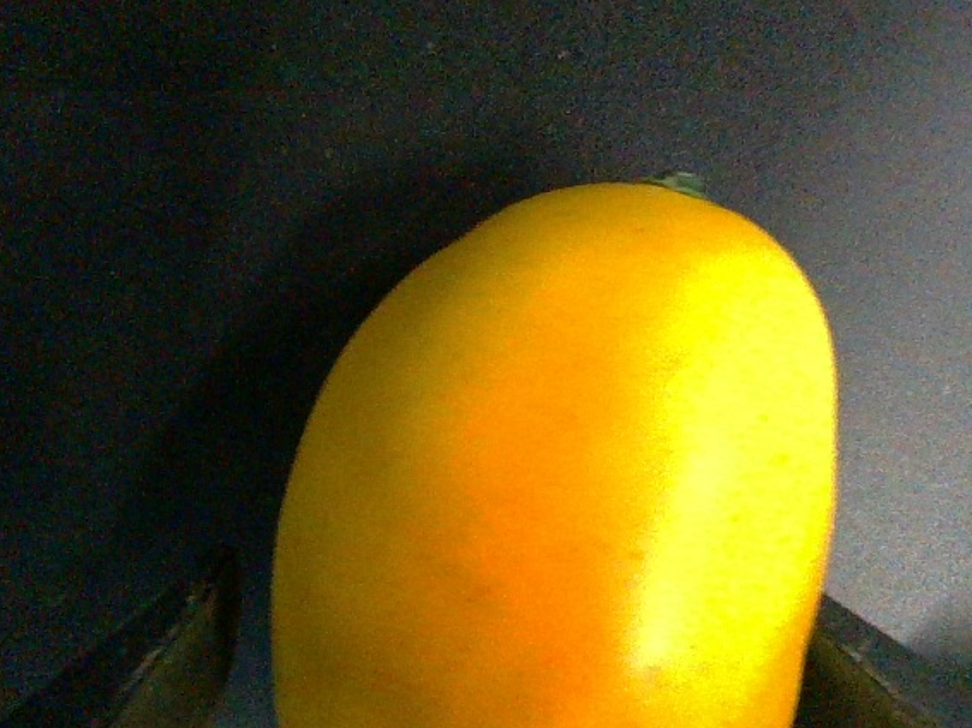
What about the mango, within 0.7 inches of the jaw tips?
no
